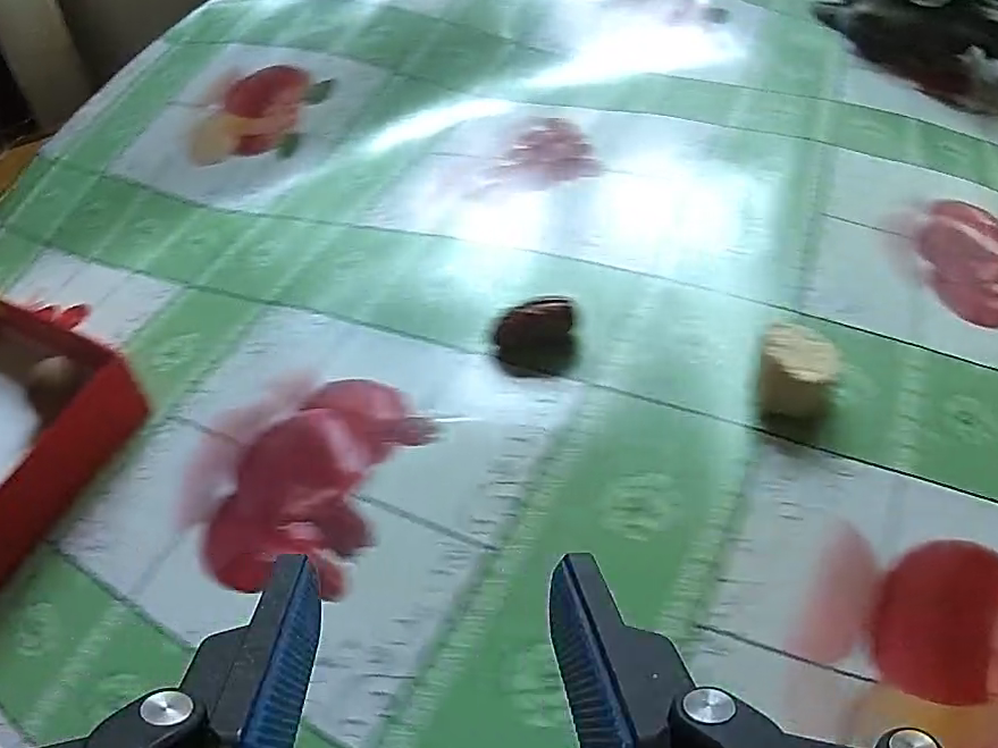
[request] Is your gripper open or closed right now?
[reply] The gripper is open.
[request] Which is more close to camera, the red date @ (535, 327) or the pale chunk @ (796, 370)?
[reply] The pale chunk
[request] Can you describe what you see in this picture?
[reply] A dark reddish-brown, wrinkled-looking item and a pale tan chunk sit on a shiny green and white tablecloth printed with fruit, with part of a red box on the left and two gripper fingers in front.
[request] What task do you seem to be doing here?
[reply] Possibly picking up small items from the table
